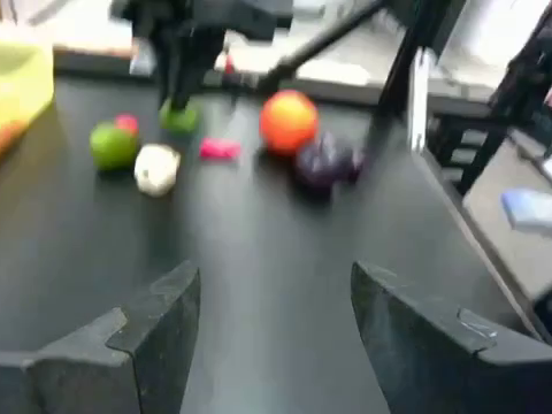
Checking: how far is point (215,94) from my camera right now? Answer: That's 587 millimetres.
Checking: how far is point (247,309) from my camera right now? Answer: That's 309 millimetres.
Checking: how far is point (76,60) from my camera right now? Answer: That's 571 millimetres.
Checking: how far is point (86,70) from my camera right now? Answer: That's 557 millimetres.
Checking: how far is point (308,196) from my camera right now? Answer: That's 439 millimetres.
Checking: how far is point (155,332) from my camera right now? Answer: That's 67 millimetres.
